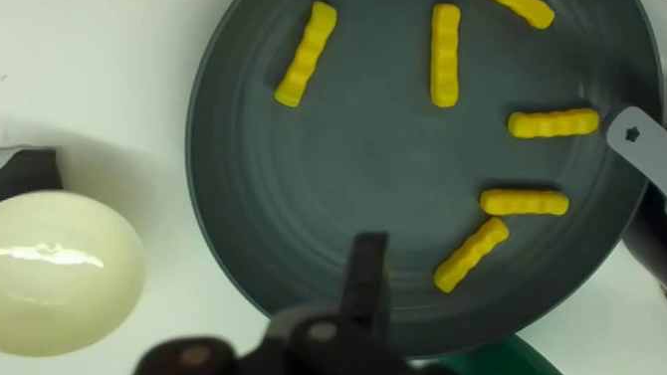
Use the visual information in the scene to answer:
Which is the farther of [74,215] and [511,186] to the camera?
[511,186]

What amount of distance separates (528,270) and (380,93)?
144 mm

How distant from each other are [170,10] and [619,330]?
0.345 metres

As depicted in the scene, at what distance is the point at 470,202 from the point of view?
0.416 m

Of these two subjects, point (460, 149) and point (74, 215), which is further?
point (460, 149)

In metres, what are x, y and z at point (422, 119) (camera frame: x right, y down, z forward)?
(0.048, -0.037, 0.392)

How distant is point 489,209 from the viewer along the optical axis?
412mm

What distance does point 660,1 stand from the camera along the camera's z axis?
38.5 centimetres

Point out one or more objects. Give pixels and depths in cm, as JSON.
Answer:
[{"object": "plate", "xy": [369, 171], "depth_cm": 39.9}]

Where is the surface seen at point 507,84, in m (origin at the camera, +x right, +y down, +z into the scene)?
(0.095, -0.057, 0.390)

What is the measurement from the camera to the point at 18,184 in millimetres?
372

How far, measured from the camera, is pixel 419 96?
38.6 cm

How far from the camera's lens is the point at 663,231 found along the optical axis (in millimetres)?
378

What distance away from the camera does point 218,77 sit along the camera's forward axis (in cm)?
35.7

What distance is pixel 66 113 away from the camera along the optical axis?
366 millimetres

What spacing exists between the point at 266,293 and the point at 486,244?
5.02 inches

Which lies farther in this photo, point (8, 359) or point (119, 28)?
point (8, 359)

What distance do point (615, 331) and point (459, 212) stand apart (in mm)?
154
